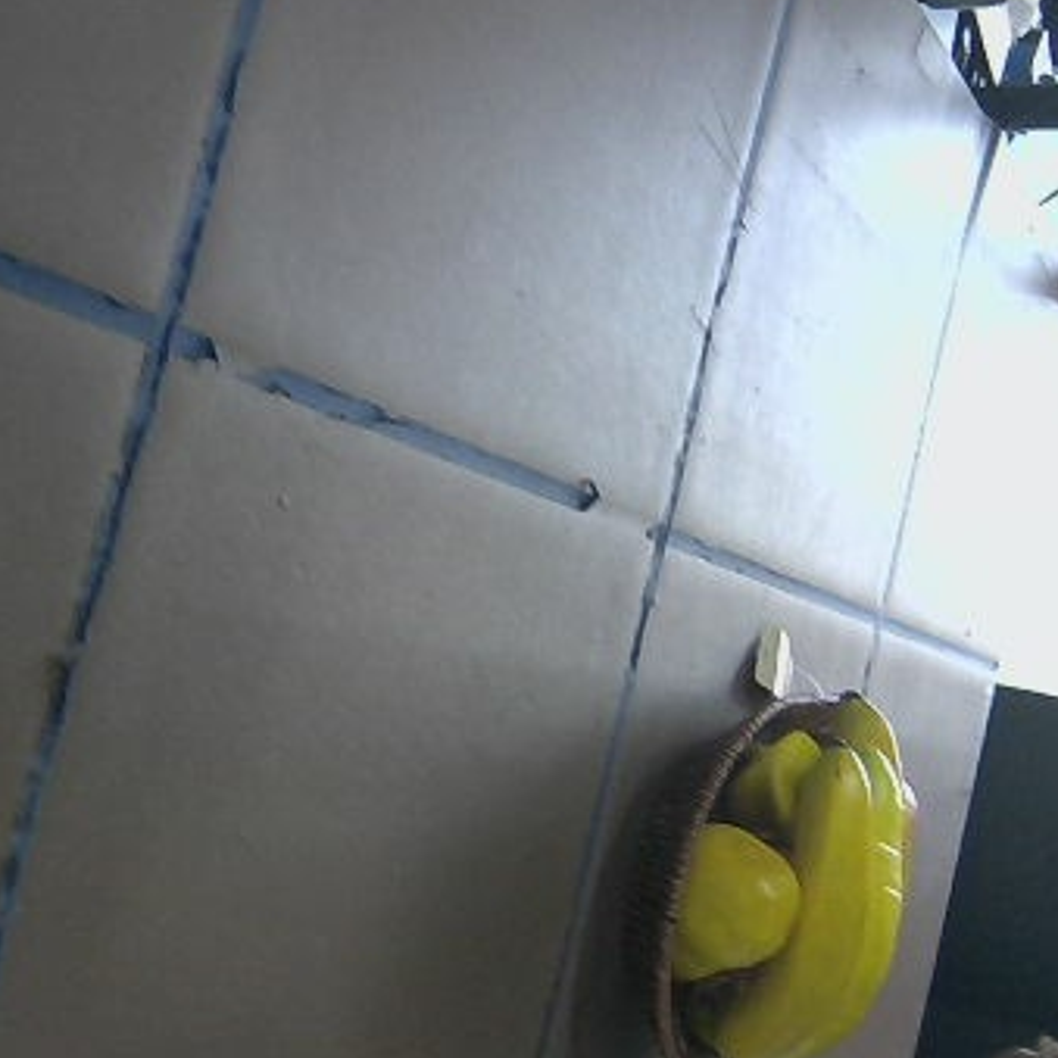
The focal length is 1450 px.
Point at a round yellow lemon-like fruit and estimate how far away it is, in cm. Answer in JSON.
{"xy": [738, 900], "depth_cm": 74.9}
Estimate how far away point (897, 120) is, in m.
0.96
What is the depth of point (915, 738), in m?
1.20
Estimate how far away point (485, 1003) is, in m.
0.69
